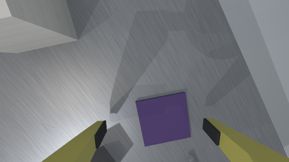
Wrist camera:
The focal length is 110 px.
**Is the tile at x=164, y=118 on the gripper's right or left side?**
I'd say right.

**what is distance of the tile at x=164, y=118 to the camera
[m]**
Approximately 0.113 metres.

